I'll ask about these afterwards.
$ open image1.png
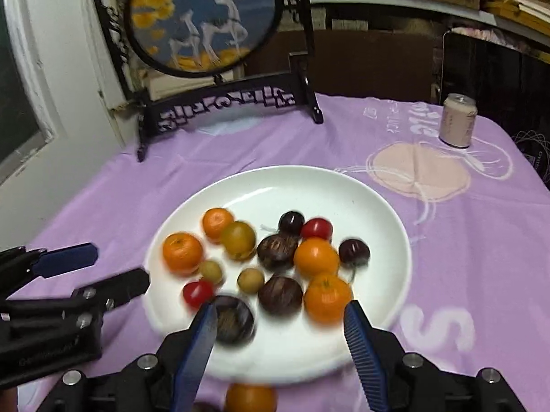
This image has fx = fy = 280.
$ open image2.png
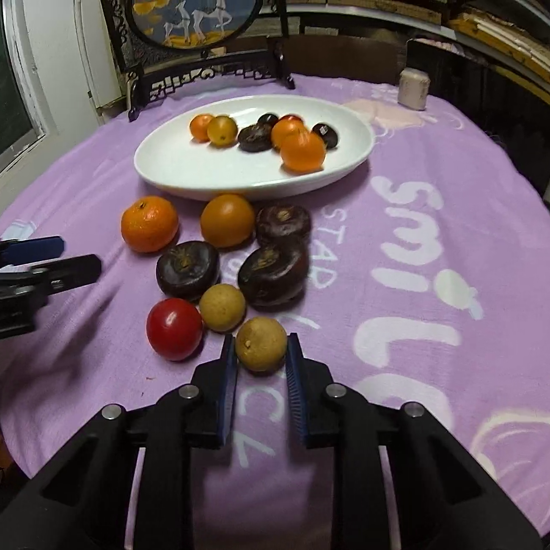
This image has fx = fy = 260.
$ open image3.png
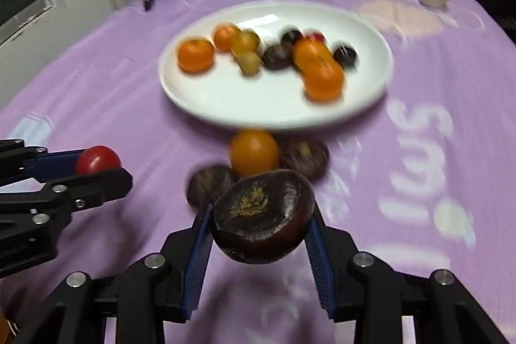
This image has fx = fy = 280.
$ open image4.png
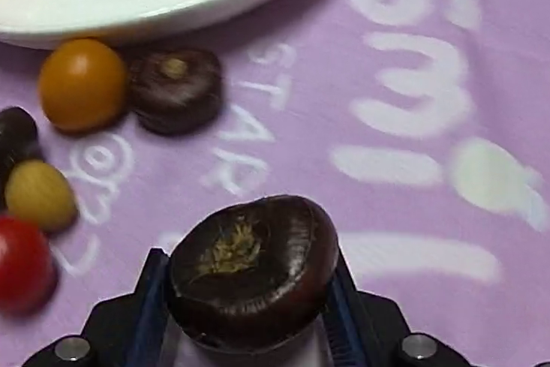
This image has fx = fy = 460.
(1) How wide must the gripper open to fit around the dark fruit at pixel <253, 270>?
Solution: Maybe 41 mm.
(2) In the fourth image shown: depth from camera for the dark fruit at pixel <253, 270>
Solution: 99 mm from the camera.
